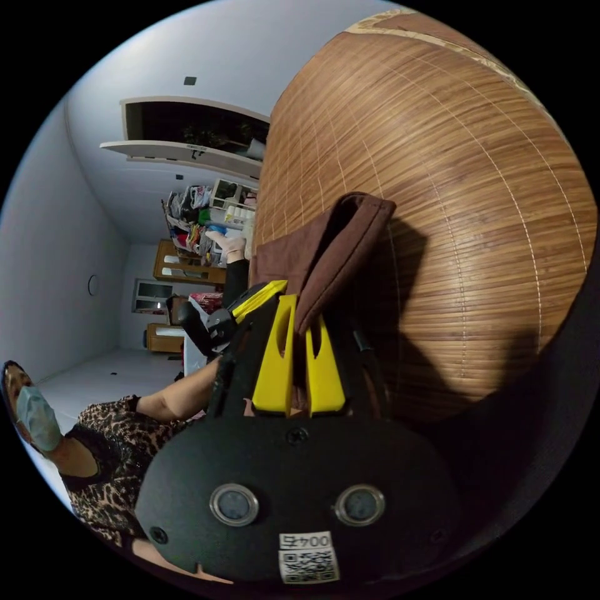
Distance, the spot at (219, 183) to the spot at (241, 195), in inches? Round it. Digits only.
18

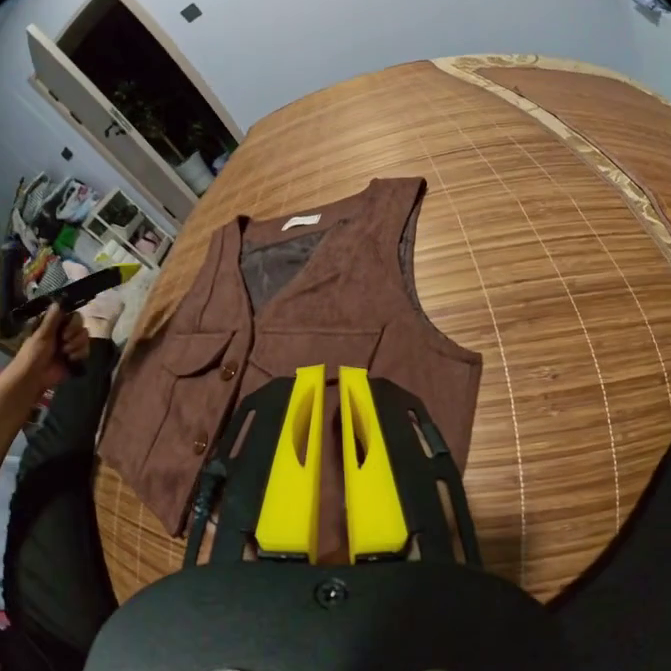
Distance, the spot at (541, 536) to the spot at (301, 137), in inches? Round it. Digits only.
40

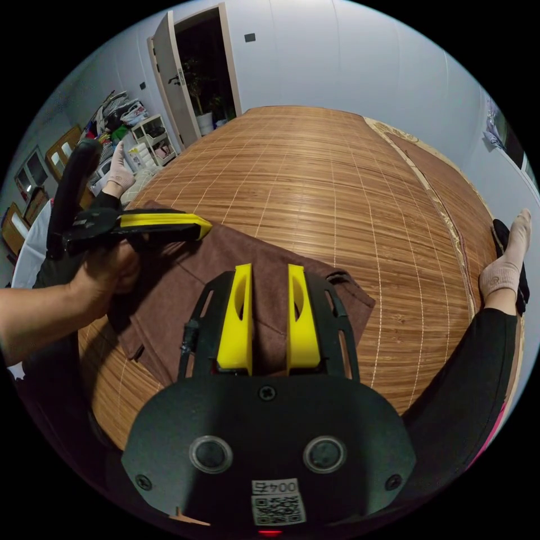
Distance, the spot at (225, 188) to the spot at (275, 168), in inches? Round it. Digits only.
5

